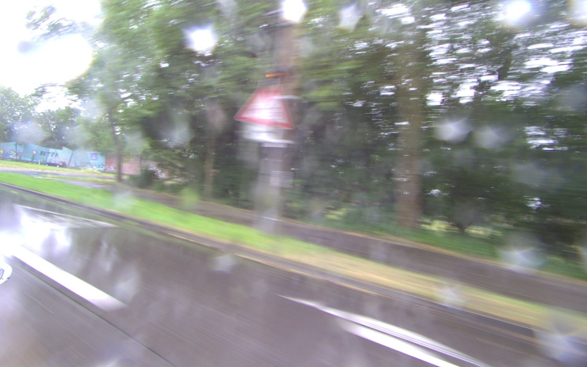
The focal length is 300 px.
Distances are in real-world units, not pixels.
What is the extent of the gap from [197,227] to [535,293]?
8.11m

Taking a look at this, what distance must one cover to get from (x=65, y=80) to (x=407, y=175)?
77.3ft

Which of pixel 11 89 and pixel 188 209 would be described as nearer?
pixel 188 209

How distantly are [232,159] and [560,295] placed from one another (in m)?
15.0

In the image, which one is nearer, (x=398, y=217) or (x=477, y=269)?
(x=477, y=269)

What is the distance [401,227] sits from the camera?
1113 cm

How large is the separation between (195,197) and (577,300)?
709 inches

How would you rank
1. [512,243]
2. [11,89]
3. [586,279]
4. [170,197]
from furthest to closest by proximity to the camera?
[11,89] > [170,197] > [512,243] > [586,279]

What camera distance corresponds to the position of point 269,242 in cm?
786

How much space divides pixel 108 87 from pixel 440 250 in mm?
16362

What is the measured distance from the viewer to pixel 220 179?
1806cm

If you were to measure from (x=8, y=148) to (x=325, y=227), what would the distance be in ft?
302

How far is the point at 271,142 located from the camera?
8.16 metres

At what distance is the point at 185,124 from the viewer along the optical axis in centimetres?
2043

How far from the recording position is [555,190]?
879 cm

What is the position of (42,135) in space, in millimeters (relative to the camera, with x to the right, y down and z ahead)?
(-60623, -12995, 72566)

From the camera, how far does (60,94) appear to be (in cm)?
2352

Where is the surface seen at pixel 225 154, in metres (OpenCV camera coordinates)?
(-4.34, -2.20, 18.85)

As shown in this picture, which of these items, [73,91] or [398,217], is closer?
[398,217]

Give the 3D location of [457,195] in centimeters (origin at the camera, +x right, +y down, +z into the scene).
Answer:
(740, 18, 1369)

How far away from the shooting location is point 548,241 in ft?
45.5

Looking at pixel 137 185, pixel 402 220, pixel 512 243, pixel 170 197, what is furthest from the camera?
pixel 137 185

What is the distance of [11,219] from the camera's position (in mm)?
7289
